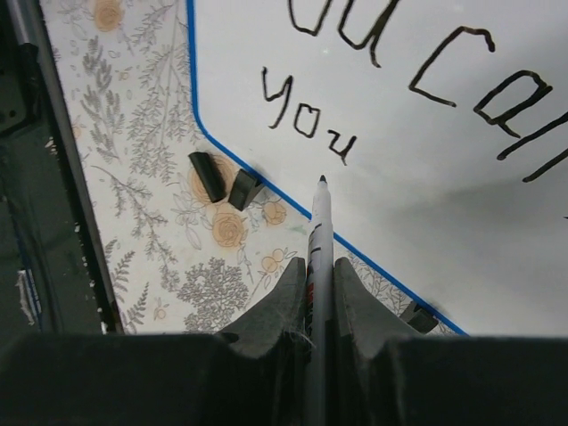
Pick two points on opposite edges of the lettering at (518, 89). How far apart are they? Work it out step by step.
Physical size ≈ 2.2 cm
Endpoints: (495, 124), (531, 71)
Apparent size = √((531 − 495)² + (124 − 71)²) = 64 px
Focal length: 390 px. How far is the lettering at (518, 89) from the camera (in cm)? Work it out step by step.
Distance from the camera = focal length × physical size ÷ apparent size = 390 × 2.2 ÷ 64 = 13.4 cm
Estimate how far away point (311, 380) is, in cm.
9.3
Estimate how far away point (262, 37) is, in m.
0.190
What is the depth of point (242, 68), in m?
0.214
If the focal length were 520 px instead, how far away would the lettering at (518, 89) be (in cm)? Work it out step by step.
Distance from the camera = focal length × physical size ÷ apparent size = 520 × 2.2 ÷ 64 = 17.9 cm
